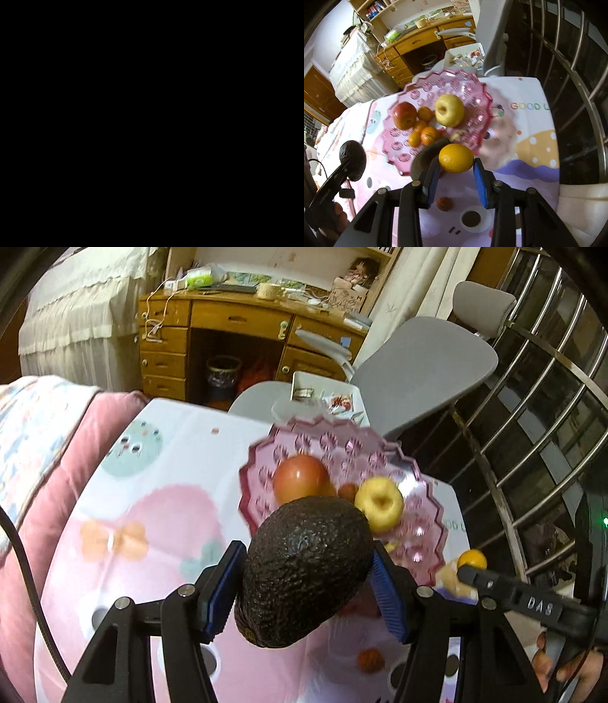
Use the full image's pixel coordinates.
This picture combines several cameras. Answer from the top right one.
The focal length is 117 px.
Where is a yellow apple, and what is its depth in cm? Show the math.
Position in the image: (449, 110)
Edges: (449, 93), (449, 127)
Span in pixels = 127 - 93 = 34 px
Physical span ≈ 7.1 cm
Distance from the camera = focal length × physical span / span in pixels = 117 × 7.1 / 34 = 24.4 cm
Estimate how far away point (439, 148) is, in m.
0.216
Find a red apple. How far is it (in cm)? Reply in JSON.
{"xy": [405, 115], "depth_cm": 24.6}
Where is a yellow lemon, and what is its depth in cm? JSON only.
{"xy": [456, 157], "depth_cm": 10.7}
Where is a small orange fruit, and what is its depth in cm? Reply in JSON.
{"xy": [444, 203], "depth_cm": 19.7}
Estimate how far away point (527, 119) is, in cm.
23.4
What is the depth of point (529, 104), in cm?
24.5
